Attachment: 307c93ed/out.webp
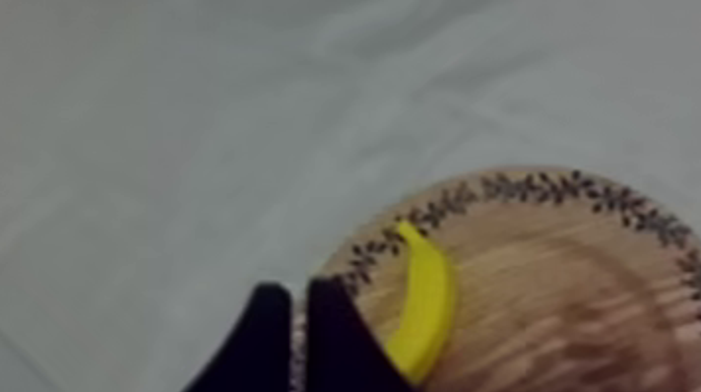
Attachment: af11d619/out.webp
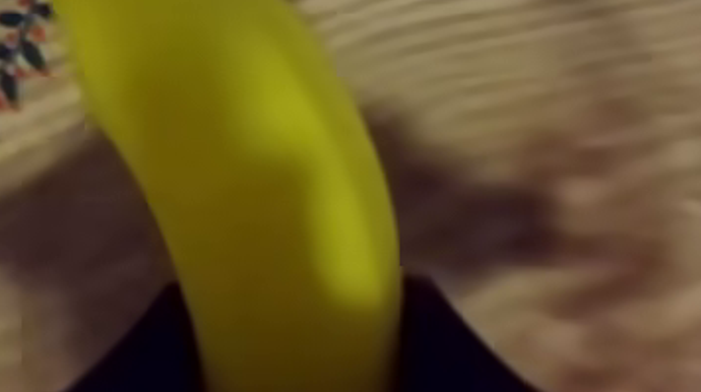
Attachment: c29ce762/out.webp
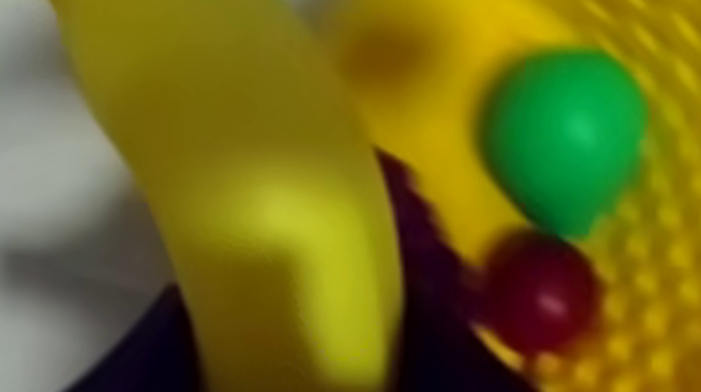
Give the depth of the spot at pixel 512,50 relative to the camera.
0.310 m
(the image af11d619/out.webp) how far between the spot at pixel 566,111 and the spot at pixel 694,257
0.060 m
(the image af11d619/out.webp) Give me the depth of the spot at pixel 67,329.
0.203 m
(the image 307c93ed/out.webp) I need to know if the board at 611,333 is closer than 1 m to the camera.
Yes
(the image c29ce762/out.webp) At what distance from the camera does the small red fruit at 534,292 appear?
0.276 m
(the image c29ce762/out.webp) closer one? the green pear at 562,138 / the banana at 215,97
The banana
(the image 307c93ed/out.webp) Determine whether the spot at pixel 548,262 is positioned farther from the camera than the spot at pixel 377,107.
No
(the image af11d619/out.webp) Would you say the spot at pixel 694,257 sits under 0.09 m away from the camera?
No
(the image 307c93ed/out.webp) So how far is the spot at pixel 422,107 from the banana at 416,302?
0.165 m
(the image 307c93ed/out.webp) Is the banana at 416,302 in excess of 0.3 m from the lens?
Yes
